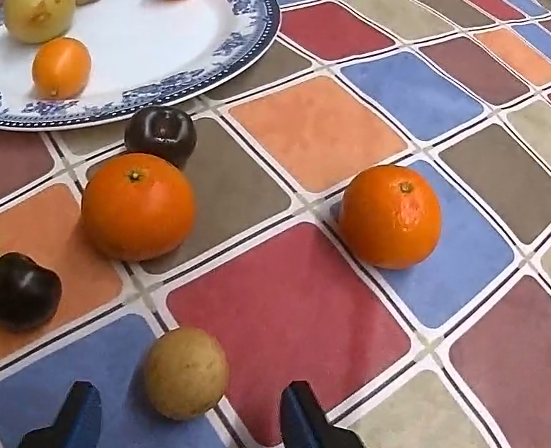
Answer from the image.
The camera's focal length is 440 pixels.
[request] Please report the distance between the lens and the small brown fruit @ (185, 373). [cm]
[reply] 11.6 centimeters
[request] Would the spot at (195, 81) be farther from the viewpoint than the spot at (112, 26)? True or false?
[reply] false
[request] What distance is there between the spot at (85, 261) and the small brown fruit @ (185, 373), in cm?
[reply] 6.9 centimeters
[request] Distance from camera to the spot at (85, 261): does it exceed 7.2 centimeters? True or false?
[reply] true
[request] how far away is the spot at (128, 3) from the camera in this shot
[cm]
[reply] 27.3 centimeters
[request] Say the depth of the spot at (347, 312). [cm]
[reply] 15.8 centimeters
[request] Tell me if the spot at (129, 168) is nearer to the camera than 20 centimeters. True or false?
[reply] true
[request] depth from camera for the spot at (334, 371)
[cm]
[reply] 14.4 centimeters
